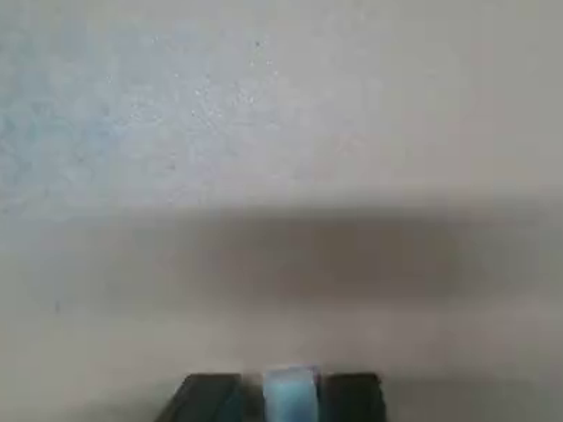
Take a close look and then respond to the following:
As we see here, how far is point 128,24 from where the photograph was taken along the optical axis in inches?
6.48

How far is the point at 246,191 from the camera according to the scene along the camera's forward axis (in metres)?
0.165

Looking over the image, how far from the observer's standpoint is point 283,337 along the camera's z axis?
16.7cm

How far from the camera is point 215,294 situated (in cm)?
16.8

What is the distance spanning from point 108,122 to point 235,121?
0.123 ft

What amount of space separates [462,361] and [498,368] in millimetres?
11

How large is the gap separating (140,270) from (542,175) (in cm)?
12.4

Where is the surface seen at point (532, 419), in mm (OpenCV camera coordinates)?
(79, 66, 165)

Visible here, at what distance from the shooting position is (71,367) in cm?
17.1

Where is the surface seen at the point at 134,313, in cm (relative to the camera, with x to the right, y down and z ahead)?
(-4.5, 3.1, 16.9)

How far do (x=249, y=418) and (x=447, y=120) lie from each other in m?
0.109

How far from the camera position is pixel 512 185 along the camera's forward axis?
0.528 feet

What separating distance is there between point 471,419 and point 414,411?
1.8cm

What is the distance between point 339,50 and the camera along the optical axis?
0.530 feet

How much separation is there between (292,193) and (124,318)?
0.209 feet

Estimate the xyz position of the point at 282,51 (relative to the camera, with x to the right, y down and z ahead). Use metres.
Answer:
(0.000, -0.046, 0.163)

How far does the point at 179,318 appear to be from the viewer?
169mm

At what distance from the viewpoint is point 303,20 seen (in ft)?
0.531
